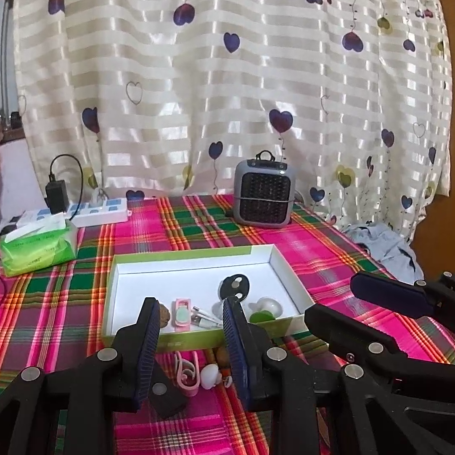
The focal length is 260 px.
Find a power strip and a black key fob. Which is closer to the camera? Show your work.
Power strip: at (96, 212), depth ≈ 51.3 cm
Black key fob: at (234, 285), depth ≈ 32.1 cm
Depths: 32.1 < 51.3
Closer to the camera: black key fob
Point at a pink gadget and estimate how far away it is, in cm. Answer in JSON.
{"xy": [181, 313], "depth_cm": 28.2}
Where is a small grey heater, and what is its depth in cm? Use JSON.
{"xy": [264, 195], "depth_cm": 47.5}
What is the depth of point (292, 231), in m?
0.505
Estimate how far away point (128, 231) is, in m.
0.496
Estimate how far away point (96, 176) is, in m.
0.577
